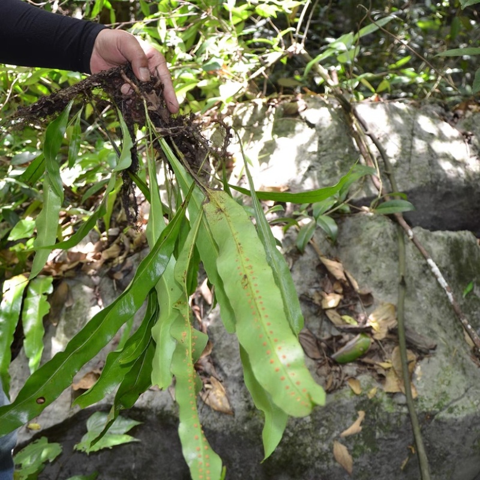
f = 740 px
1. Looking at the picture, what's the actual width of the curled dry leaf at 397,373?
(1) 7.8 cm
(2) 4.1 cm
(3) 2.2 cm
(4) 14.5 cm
2
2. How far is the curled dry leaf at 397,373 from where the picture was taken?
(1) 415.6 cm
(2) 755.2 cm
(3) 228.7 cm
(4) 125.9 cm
4
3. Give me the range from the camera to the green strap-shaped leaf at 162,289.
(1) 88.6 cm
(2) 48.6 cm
1
